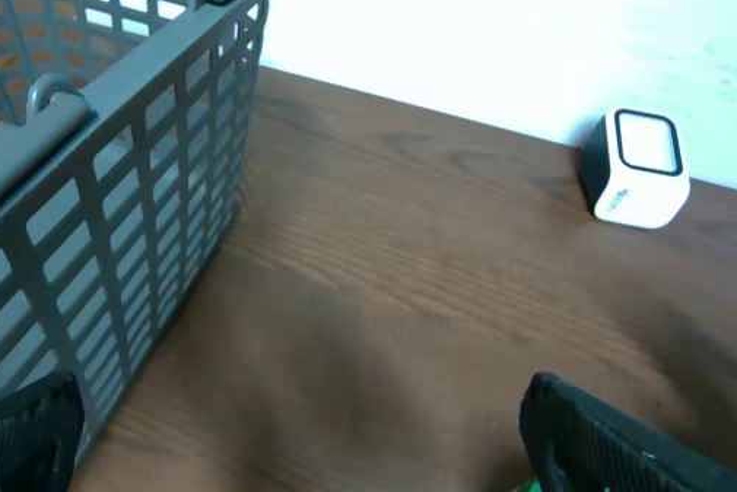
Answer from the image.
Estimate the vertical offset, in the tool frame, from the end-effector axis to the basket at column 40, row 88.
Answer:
You'd move 5.0 cm up.
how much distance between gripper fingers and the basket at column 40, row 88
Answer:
10.8 cm away.
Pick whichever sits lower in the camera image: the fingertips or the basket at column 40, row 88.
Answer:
The fingertips are lower in the camera image.
